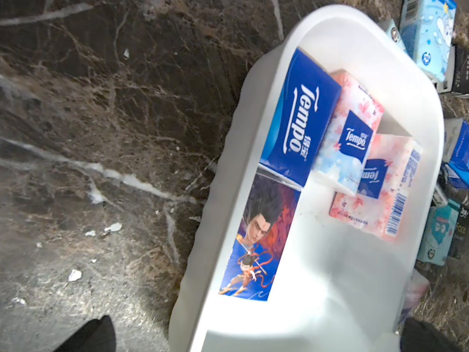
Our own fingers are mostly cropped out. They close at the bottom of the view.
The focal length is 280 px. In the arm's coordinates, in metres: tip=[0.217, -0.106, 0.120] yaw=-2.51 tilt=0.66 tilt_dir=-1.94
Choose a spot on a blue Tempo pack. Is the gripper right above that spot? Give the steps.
Blue Tempo pack: at (299, 116)
Where the gripper would land: (215, 282)
Error right in the picture ≈ 0.070 m
Error up in the picture ≈ 0.072 m
Picture right, in the arm's axes = (cos(yaw), sin(yaw)) = (cos(-2.51), sin(-2.51)) = (-0.807, -0.590)
Picture up, in the arm's axes = (-sin(yaw), cos(yaw)) = (0.590, -0.807)
Move = error right × picture right + error up × picture up = 0.070 × (-0.807, -0.590) + 0.072 × (0.590, -0.807) = (-0.014, -0.099) m
New position = tip + move = (0.217, -0.106) + (-0.014, -0.099) = (0.203, -0.205) m
Distance to move = √((-0.014)² + (-0.099)²) = 0.100 m
Lined up (within 0.02 m)? 0.100 ≥ 0.02, so no
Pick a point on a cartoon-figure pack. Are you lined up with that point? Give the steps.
Cartoon-figure pack: at (256, 239)
Where the gripper would land: (215, 282)
Error right in the picture ≈ 0.041 m
Error up in the picture ≈ 0.002 m
Picture right, in the arm's axes = (cos(yaw), sin(yaw)) = (cos(-2.51), sin(-2.51)) = (-0.807, -0.590)
Picture up, in the arm's axes = (-sin(yaw), cos(yaw)) = (0.590, -0.807)
Move = error right × picture right + error up × picture up = 0.041 × (-0.807, -0.590) + 0.002 × (0.590, -0.807) = (-0.032, -0.026) m
New position = tip + move = (0.217, -0.106) + (-0.032, -0.026) = (0.185, -0.132) m
Distance to move = √((-0.032)² + (-0.026)²) = 0.041 m
Lined up (within 0.02 m)? 0.041 ≥ 0.02, so no
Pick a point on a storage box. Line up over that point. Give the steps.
Storage box: at (432, 112)
Where the gripper would land: (215, 282)
Error right in the picture ≈ 0.174 m
Error up in the picture ≈ 0.076 m
Picture right, in the arm's axes = (cos(yaw), sin(yaw)) = (cos(-2.51), sin(-2.51)) = (-0.807, -0.590)
Picture up, in the arm's axes = (-sin(yaw), cos(yaw)) = (0.590, -0.807)
Move = error right × picture right + error up × picture up = 0.174 × (-0.807, -0.590) + 0.076 × (0.590, -0.807) = (-0.096, -0.164) m
New position = tip + move = (0.217, -0.106) + (-0.096, -0.164) = (0.121, -0.270) m
Distance to move = √((-0.096)² + (-0.164)²) = 0.190 m
Lined up before the move (within 0.02 m)? 0.190 ≥ 0.02, so no
